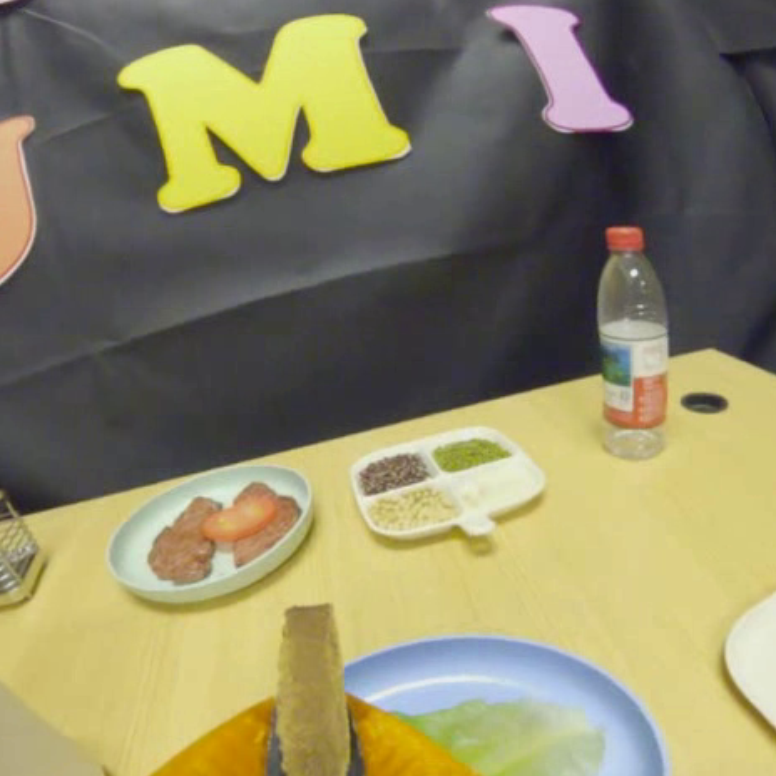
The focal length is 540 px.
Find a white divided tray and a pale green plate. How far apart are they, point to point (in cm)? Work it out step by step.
White divided tray: pixel (450, 484), depth ≈ 46.0 cm
Pale green plate: pixel (208, 530), depth ≈ 47.6 cm
Difference across the image ≈ 22.0 cm
Depth difference = 47.6 − 46.0 = 1.6 cm
Straight-line distance = √(difference across the image² + depth difference²) = √(22.0² + 1.6²) = 22.1 cm
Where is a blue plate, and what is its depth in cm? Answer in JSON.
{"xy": [587, 691], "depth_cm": 22.2}
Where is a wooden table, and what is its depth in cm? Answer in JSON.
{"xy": [751, 487], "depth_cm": 34.8}
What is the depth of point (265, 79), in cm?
54.9
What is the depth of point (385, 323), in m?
0.708
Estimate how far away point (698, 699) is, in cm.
20.5
